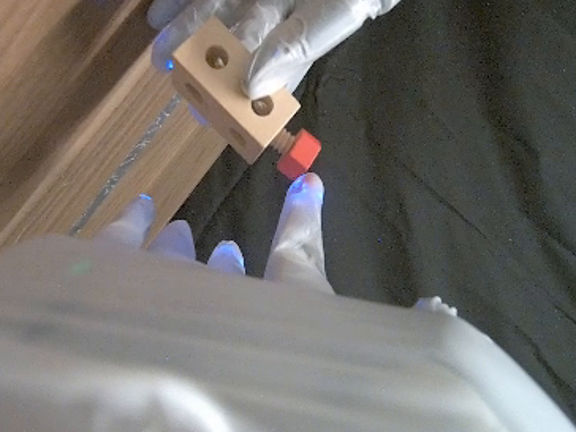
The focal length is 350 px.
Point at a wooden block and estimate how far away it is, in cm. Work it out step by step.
Position in the image: (247, 121)
Endpoints: (185, 42), (276, 135)
Apparent size = √((276 - 185)² + (135 - 42)²) = 130 px
True size ≈ 6.0 cm
Distance from the camera = focal length × true size / apparent size = 350 × 6.0 / 130 = 16.2 cm
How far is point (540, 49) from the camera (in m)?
0.66
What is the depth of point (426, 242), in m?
0.60
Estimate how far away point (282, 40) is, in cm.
16.0
